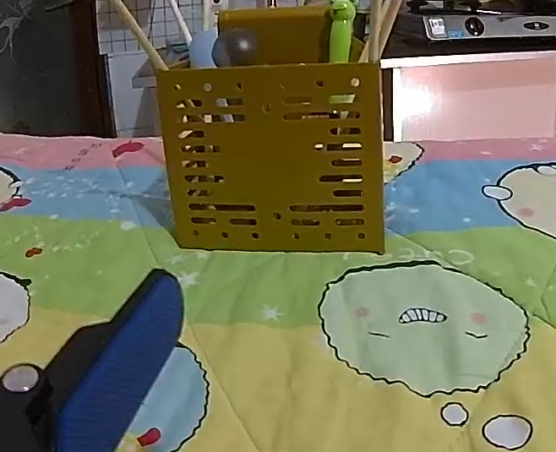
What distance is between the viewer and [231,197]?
36.2 cm

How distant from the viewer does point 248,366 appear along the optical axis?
0.259 metres

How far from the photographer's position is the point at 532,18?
1242 mm

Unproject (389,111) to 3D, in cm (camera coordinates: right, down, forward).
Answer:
(27.4, -28.2, 123.7)

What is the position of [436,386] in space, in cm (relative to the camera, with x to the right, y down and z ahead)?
(7.0, 7.8, 23.0)

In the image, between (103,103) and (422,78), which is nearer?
(422,78)

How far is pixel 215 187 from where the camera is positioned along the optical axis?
0.361 meters

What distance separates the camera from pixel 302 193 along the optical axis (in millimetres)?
350

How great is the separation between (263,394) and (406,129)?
115.6 cm

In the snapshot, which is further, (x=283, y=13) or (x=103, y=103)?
(x=103, y=103)

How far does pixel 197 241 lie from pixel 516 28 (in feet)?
4.051

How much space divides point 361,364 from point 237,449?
0.253ft

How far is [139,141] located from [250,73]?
30.1 centimetres

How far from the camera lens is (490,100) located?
1311mm

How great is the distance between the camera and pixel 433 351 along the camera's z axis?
0.253 meters

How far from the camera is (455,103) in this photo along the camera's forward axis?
1.296 metres

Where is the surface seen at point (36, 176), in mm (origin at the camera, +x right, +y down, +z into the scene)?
(-265, -40, 524)

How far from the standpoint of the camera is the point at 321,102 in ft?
1.058

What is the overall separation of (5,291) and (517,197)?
0.394 meters

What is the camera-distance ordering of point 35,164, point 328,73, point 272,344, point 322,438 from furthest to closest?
point 35,164, point 328,73, point 272,344, point 322,438

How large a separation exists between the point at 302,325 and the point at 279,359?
29 mm

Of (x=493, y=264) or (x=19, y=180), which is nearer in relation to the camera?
(x=493, y=264)

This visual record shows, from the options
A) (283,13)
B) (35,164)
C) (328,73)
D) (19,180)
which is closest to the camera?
(328,73)
